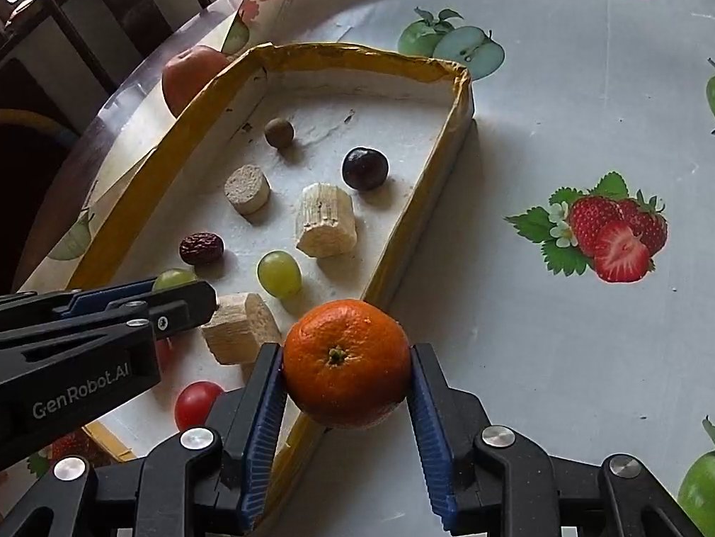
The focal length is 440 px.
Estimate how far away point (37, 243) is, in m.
0.43
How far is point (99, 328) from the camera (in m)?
0.12
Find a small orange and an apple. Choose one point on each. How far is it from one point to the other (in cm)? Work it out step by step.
Small orange: pixel (345, 361), depth ≈ 10.1 cm
Apple: pixel (467, 44), depth ≈ 31.0 cm
Difference across the image ≈ 20.9 cm
Depth difference = 31.0 - 10.1 = 20.9 cm
Distance = sqrt(difference across the image^2 + depth difference^2) = sqrt(20.9^2 + 20.9^2) = 29.6 cm
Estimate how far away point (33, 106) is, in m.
0.98
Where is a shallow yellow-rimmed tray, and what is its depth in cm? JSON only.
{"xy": [345, 95], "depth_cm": 32.2}
